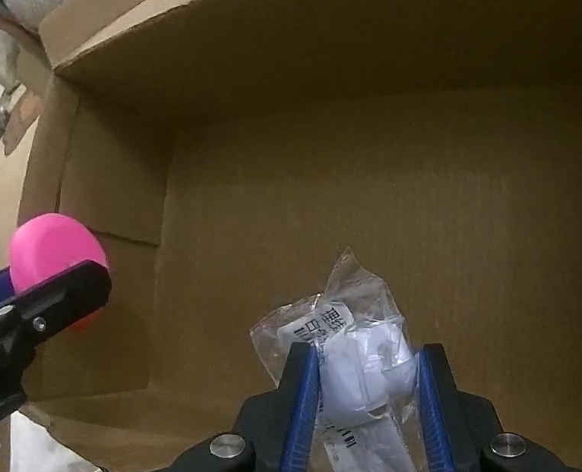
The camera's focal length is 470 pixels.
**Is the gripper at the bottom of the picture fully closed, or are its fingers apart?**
Its fingers are apart, with an item between them.

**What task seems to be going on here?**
Picking or placing a packaged item

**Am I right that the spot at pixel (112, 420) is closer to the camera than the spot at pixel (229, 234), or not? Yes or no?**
yes

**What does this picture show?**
A gripper with blue-lined fingers holds a white item in clear plastic packaging over a cardboard box, with a bright pink rounded object beside another black arm part at the left.

